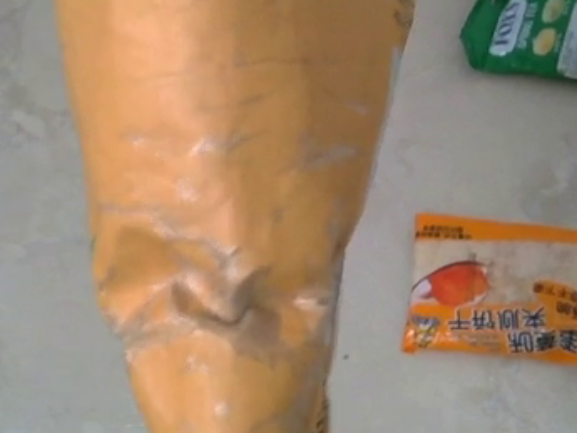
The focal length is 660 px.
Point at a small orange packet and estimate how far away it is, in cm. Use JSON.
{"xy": [502, 286], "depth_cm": 33.4}
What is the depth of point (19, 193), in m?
0.489
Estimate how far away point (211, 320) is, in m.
0.068
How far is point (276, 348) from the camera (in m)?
0.068
